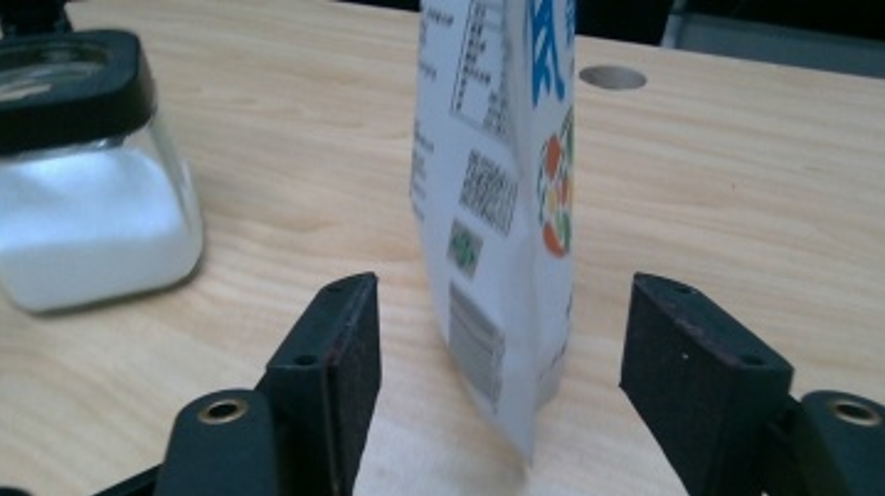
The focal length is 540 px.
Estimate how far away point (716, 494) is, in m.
0.077
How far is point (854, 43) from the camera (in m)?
1.264
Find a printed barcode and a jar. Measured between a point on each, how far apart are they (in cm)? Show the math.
Printed barcode: pixel (491, 188), depth ≈ 11.5 cm
Jar: pixel (67, 198), depth ≈ 18.3 cm
Difference in the image plane ≈ 14.2 cm
Depth difference = 18.3 − 11.5 = 6.8 cm
Total distance = √(difference in the image plane² + depth difference²) = √(14.2² + 6.8²) = 15.7 cm
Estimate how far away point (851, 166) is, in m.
0.297
